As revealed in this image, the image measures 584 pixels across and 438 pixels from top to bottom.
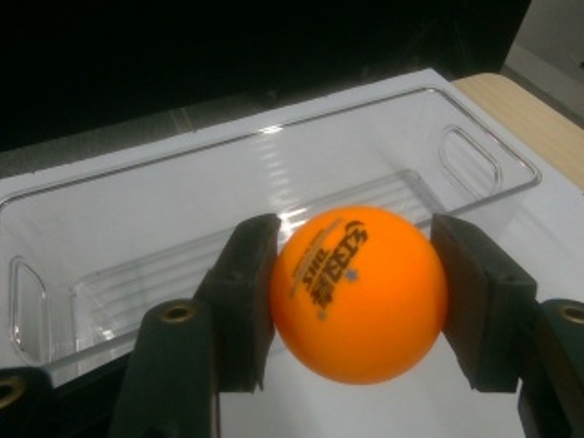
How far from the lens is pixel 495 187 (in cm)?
22.9

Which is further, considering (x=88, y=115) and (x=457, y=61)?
(x=457, y=61)

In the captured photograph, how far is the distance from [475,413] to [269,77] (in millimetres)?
1280

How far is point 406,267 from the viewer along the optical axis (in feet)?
0.249

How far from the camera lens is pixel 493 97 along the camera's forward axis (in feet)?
1.326

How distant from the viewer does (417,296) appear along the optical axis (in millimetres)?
75

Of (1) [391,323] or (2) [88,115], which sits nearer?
(1) [391,323]

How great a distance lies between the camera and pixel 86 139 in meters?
1.311

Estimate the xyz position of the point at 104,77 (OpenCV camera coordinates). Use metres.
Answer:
(-0.490, -0.372, 1.074)

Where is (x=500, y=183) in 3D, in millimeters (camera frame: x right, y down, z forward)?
(123, -21, 225)

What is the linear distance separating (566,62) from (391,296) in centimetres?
222.0

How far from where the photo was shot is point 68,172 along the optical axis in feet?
1.028

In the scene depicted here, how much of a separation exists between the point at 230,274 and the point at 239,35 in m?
1.204

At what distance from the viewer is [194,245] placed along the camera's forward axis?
0.265 meters

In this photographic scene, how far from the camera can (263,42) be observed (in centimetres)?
119.3

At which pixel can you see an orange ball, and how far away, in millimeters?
(356, 294), 73 millimeters

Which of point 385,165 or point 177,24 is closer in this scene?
point 385,165

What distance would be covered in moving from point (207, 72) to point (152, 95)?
177mm
